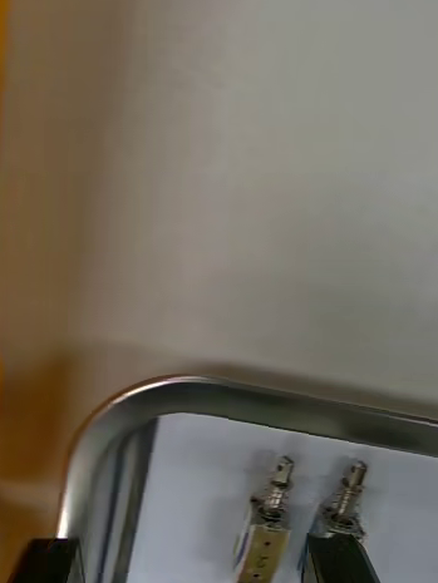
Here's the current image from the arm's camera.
From where the picture was taken, the metal tray located at (109,434) is about 145 mm away.
The camera sees the spot at (177,176) at a depth of 158 mm.
From the lens, the spot at (283,69) is about 153 mm away.
Seen from the camera, the spot at (294,509) lies at a depth of 187 mm.
The spot at (338,508) appears at a camera distance of 186 mm.
From the viewpoint of this photo, the spot at (114,420) is 144 mm away.
Straight-line distance, the metal tray located at (109,434) to the spot at (338,508): 97 mm.
The estimated depth of the spot at (151,329) from the camera is 169 mm.
